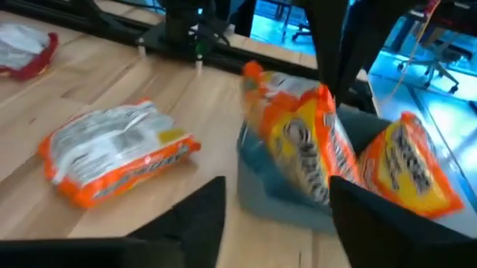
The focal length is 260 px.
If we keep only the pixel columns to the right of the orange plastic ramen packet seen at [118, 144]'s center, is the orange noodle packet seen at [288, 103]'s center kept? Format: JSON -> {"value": "yes"}
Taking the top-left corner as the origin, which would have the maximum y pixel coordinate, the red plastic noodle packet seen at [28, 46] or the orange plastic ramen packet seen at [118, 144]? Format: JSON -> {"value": "the orange plastic ramen packet"}
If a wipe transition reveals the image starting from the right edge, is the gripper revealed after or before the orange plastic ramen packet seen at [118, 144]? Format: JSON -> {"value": "before"}
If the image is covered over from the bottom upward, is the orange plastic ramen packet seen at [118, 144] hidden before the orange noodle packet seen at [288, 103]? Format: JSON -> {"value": "yes"}
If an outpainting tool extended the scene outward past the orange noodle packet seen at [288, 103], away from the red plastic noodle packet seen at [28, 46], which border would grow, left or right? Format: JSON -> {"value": "right"}
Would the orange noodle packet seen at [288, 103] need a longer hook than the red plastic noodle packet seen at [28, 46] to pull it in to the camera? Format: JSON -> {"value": "no"}
